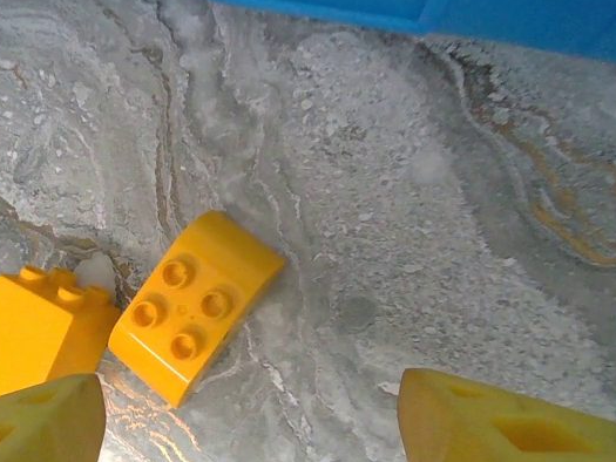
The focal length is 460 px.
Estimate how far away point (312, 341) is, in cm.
15.5
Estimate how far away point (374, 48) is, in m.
0.163
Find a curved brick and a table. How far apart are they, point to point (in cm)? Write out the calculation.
Curved brick: at (193, 306), depth ≈ 14.6 cm
Table: at (433, 233), depth ≈ 15.1 cm
Offset across the image ≈ 8.2 cm
Depth offset = 15.1 - 14.6 = 0.5 cm
Distance = sqrt(offset across the image^2 + depth offset^2) = sqrt(8.2^2 + 0.5^2) = 8.2 cm
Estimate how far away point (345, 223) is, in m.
0.158
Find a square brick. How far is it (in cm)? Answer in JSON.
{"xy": [35, 332], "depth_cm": 14.3}
